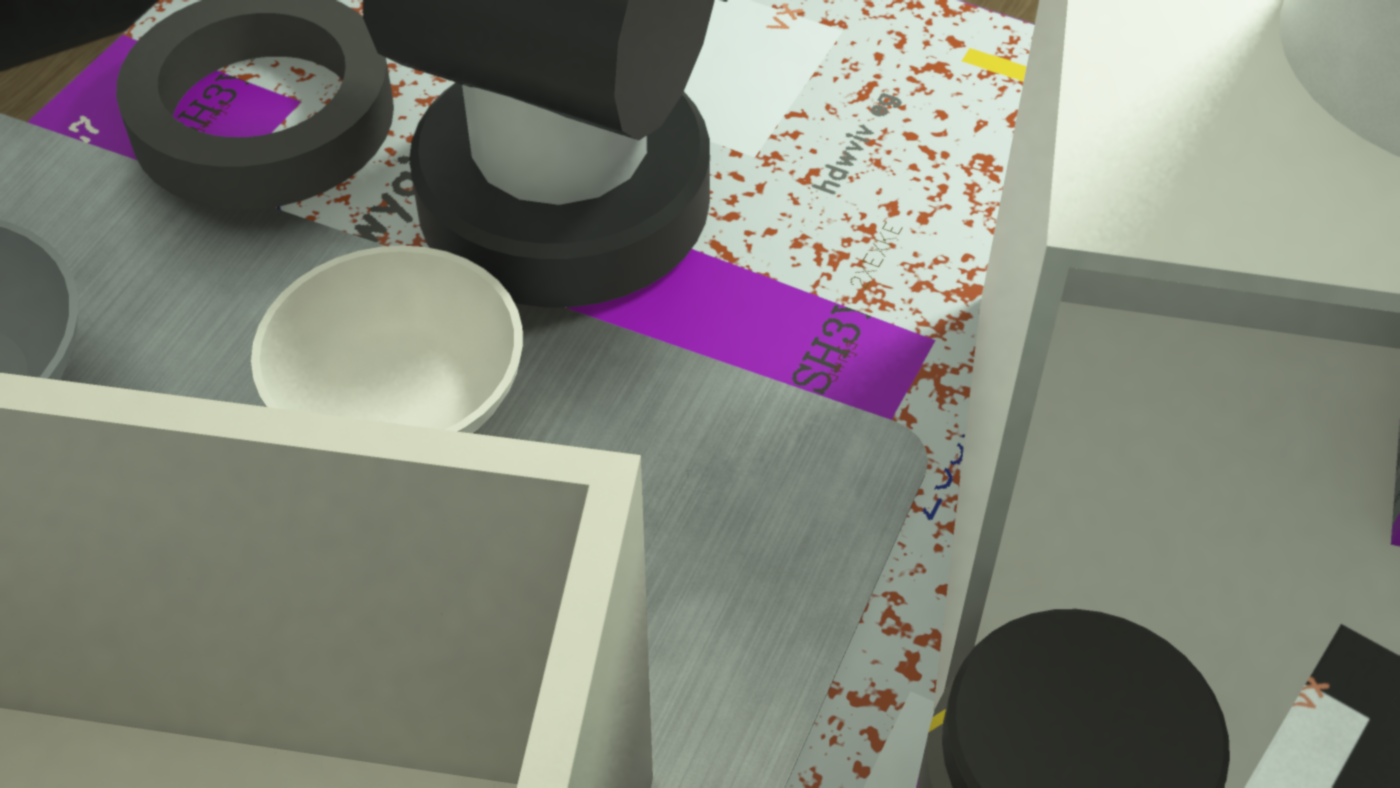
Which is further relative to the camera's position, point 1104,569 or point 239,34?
point 239,34

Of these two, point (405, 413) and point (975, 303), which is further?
point (975, 303)

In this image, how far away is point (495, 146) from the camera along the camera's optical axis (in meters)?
0.644

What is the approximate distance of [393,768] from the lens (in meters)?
0.548

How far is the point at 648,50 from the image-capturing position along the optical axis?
595 millimetres

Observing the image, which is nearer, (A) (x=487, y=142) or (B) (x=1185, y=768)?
(B) (x=1185, y=768)

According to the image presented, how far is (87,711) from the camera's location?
55.2 centimetres

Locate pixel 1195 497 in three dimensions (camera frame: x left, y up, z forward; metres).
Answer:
(-0.173, -0.036, 0.612)

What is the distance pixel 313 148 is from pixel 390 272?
7.3 cm

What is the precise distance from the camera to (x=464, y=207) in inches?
25.79

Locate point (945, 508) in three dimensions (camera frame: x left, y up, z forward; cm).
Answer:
(-8.6, -4.0, 61.5)

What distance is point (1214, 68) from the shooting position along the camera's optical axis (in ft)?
1.325

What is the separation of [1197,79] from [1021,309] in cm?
6.6

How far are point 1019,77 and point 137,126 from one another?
0.367m

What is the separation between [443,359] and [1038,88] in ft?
0.846

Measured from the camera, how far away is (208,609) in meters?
0.488

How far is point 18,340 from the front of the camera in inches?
25.72
